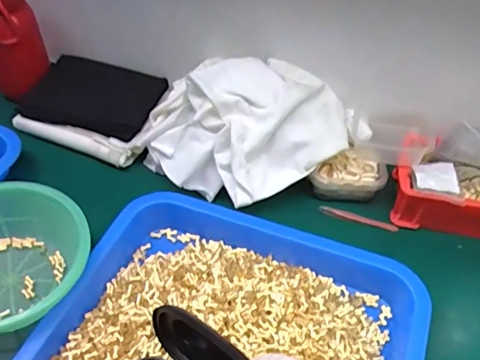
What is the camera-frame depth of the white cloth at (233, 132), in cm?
51.9
